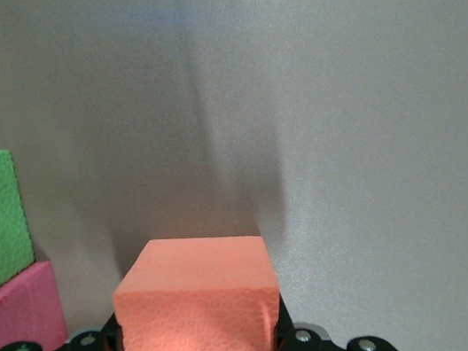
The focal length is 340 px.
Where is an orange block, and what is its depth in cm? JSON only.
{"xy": [196, 300], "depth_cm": 11.7}
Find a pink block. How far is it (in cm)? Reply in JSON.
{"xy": [23, 310], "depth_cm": 15.4}
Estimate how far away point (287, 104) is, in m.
0.17
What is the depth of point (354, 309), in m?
0.19
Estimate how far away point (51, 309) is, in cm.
17.7
